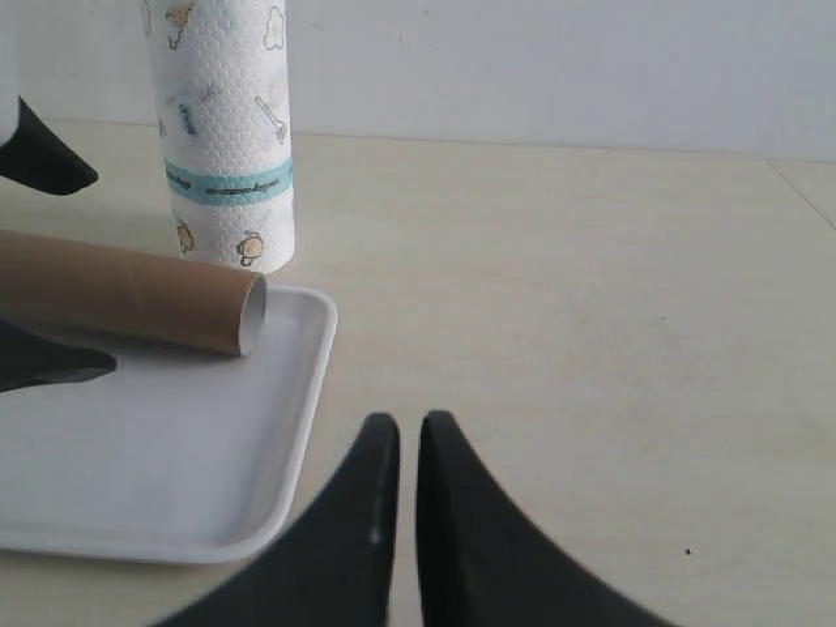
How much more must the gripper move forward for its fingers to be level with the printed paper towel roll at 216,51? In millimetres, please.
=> 286
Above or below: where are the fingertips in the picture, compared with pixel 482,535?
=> above
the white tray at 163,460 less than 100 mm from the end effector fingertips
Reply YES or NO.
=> NO
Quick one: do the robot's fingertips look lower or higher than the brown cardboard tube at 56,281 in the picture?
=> lower
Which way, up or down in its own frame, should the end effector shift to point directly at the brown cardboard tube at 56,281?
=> down
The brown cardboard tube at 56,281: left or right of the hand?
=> left
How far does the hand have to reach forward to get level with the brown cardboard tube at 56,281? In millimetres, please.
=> 242
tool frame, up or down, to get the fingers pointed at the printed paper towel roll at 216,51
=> up
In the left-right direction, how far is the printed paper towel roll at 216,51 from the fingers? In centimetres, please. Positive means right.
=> -10.8
